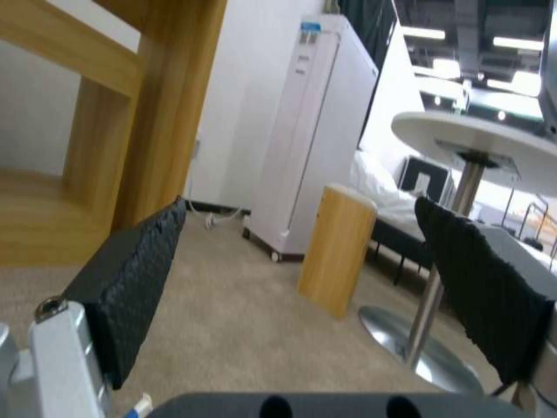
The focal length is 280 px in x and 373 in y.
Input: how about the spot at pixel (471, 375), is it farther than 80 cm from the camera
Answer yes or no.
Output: yes
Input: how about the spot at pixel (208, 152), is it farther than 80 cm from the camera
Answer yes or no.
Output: yes
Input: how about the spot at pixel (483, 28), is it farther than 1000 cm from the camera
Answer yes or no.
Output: no
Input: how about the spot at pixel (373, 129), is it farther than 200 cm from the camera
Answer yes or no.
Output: yes
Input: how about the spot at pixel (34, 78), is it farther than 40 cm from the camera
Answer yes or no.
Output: yes
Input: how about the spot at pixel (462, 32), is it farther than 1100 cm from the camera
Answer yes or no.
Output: no
